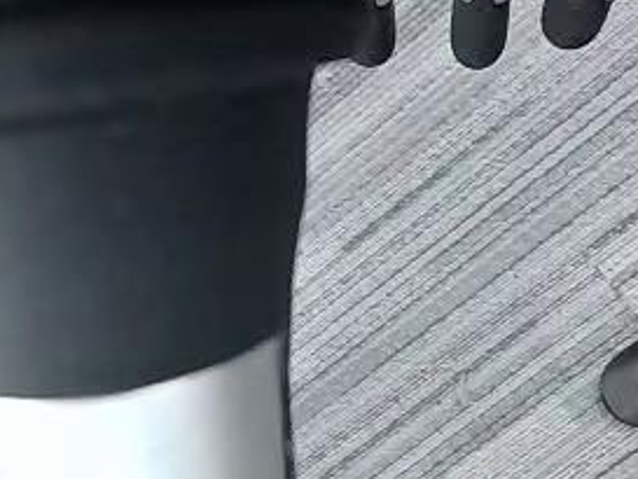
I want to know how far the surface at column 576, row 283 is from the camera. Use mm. 581 millimetres
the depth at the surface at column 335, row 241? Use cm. 65.1 centimetres
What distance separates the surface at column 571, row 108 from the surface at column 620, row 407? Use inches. 9.9 inches
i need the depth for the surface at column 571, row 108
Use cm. 59.1 centimetres
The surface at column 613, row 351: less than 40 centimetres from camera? no
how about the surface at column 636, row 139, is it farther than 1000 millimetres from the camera no
